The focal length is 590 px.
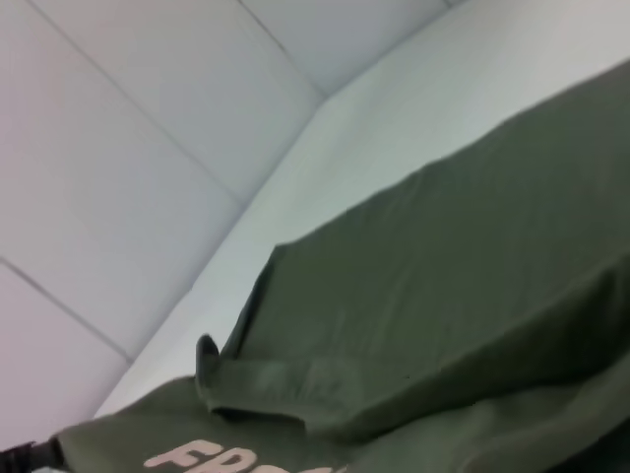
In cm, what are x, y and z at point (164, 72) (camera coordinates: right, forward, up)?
(-30.8, 118.9, 33.1)

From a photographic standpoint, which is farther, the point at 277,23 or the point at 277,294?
the point at 277,23

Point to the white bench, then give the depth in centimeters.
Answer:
(394, 129), 82.9 centimeters

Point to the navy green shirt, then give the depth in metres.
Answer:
[463,297], 0.410 metres

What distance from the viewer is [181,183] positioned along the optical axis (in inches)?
45.41

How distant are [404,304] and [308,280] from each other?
0.194 meters

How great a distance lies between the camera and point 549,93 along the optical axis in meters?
0.542

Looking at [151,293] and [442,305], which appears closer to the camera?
[442,305]

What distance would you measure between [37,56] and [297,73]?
1.924 ft

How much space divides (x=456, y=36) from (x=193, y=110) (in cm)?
54.1

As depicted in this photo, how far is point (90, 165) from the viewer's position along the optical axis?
1.042 metres

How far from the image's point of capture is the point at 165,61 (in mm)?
1194

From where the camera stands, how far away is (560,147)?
45.5 centimetres

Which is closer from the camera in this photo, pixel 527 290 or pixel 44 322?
pixel 527 290

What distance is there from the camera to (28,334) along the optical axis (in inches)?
35.86

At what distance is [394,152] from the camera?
29.66 inches

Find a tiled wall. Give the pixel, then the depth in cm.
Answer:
[129, 129], 110.8 cm

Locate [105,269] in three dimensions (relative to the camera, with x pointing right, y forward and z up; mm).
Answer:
(-362, 1014, -50)

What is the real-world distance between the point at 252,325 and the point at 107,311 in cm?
44.1

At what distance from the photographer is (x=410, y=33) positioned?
1.216 m
